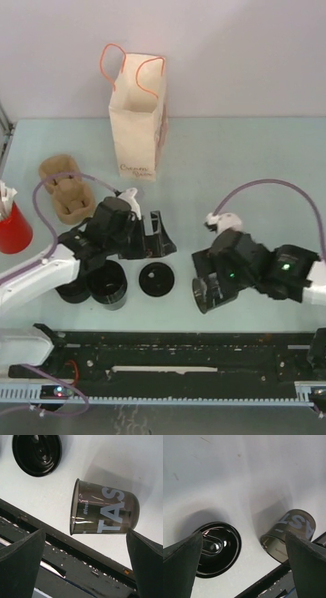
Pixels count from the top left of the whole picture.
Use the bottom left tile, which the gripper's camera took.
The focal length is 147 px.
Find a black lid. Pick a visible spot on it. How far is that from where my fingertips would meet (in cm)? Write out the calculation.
Where the fingertips would meet: at (85, 533), depth: about 14.9 cm
Black lid: at (37, 452), depth: about 25.7 cm
Ahead = object depth - fingertip depth = 25.7 - 14.9 = 10.8 cm
Right of the fingertips: about -8.5 cm
Down from the fingertips: about -13.0 cm
Total distance = sqrt(ahead^2 + right^2 + down^2) = sqrt(10.8^2 + (-8.5)^2 + (-13.0)^2) = 18.9 cm
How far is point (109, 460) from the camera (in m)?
0.248
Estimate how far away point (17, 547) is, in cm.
9.6
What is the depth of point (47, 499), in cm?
28.4
